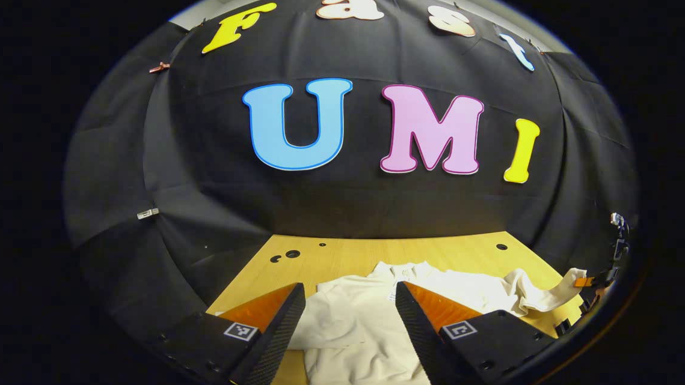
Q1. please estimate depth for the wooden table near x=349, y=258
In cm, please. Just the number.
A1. 63.2

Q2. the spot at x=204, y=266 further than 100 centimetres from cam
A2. Nope.

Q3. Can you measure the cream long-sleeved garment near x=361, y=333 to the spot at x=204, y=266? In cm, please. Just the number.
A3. 70.0

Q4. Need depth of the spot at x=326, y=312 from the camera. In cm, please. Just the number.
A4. 36.8

